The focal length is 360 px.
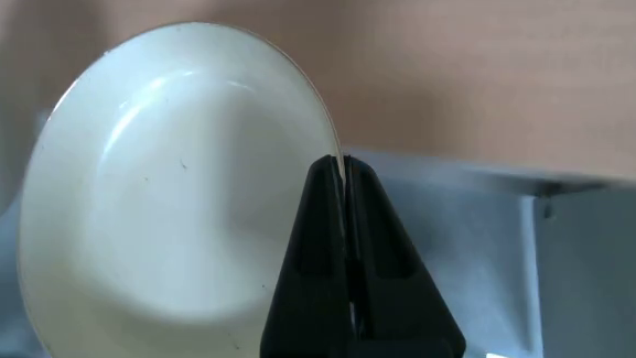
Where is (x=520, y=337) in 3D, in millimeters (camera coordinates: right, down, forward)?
(484, 379, 859)

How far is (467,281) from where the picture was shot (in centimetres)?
89.9

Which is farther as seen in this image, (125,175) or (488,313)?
(488,313)

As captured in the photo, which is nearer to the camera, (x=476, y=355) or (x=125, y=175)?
(x=125, y=175)

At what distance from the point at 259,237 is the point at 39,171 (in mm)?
110

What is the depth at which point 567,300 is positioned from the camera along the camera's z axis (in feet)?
1.79

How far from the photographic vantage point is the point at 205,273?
172 millimetres

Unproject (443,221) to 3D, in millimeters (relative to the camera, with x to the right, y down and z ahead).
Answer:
(317, 108, 913)

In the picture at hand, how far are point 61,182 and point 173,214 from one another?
0.06 m

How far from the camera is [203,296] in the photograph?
17.1 centimetres

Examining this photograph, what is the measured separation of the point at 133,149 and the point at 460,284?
2.943 feet

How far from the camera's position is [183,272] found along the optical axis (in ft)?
0.57

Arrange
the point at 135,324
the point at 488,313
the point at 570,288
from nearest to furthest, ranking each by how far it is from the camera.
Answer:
the point at 135,324
the point at 570,288
the point at 488,313

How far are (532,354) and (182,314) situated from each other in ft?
3.14

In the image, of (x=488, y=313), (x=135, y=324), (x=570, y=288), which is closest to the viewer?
(x=135, y=324)

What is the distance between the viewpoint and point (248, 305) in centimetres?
16.9

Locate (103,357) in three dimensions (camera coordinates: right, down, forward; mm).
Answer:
(-94, 78, 154)

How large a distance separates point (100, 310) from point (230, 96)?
0.12m

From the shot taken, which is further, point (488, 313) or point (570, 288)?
point (488, 313)

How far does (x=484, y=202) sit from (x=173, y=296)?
0.85 metres

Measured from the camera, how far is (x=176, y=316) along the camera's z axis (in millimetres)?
170

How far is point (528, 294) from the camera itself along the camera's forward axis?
850mm

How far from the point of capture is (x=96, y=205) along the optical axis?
0.590 feet
